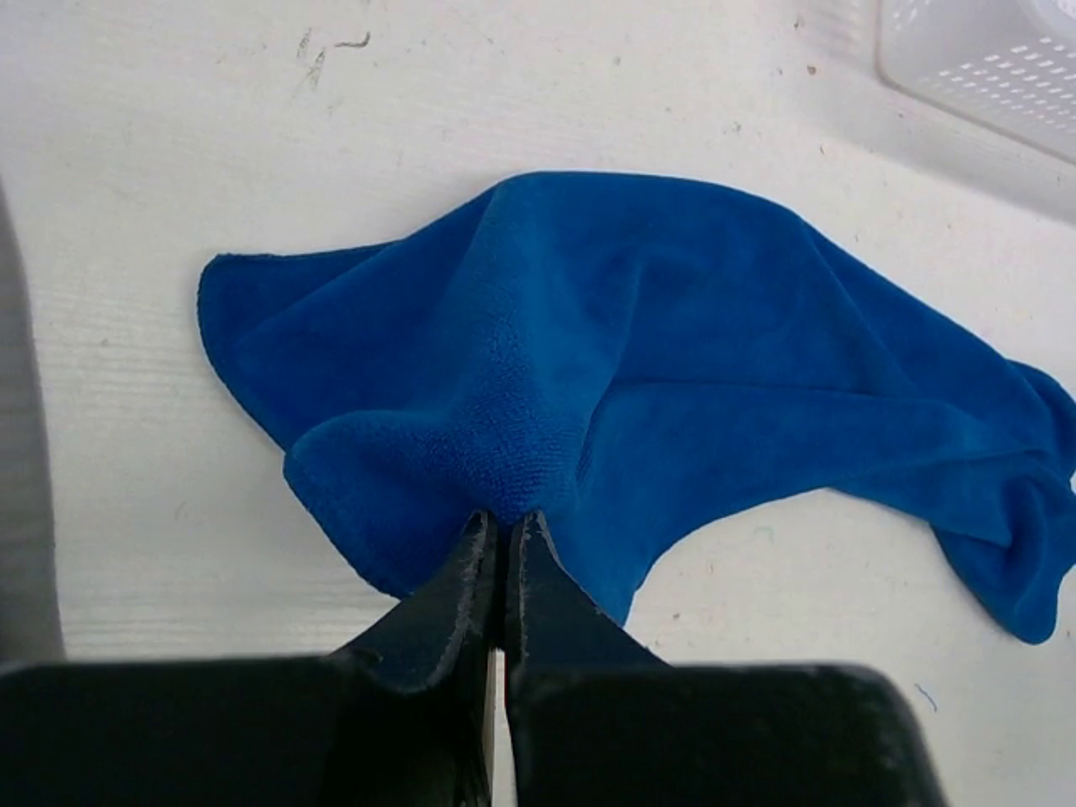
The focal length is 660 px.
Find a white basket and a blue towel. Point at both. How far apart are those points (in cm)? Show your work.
White basket: at (987, 59), depth ≈ 33.5 cm
Blue towel: at (641, 360), depth ≈ 29.9 cm
Difference in the image plane ≈ 24.3 cm
Depth difference = 33.5 − 29.9 = 3.6 cm
Distance = √(difference in the image plane² + depth difference²) = √(24.3² + 3.6²) = 24.6 cm
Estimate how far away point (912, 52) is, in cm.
36.2
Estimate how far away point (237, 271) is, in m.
0.243
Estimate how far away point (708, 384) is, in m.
0.310
